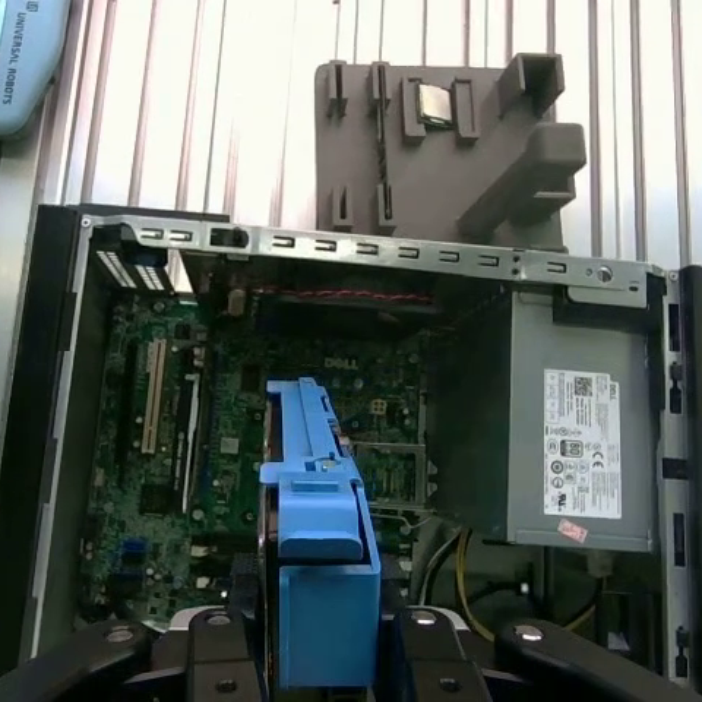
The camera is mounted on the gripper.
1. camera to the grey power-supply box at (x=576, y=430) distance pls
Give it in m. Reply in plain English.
The camera sees the grey power-supply box at (x=576, y=430) at a depth of 0.311m.
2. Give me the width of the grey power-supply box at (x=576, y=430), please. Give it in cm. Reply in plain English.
The width across the grey power-supply box at (x=576, y=430) works out to 15.1cm.
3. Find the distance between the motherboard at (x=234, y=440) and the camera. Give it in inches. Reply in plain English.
The motherboard at (x=234, y=440) appears at a camera distance of 17.4in.
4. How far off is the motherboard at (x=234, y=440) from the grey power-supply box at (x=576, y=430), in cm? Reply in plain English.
Going straight from the grey power-supply box at (x=576, y=430) to the motherboard at (x=234, y=440) covers 23.4cm.
